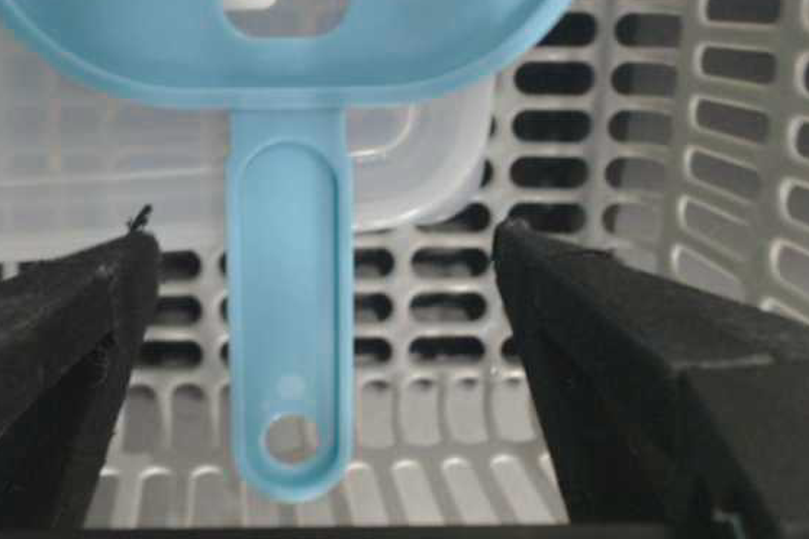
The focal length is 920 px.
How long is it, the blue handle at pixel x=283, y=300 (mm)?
81 millimetres
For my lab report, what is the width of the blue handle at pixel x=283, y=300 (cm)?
2.6 centimetres
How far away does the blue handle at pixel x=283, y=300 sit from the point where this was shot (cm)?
19.1 centimetres
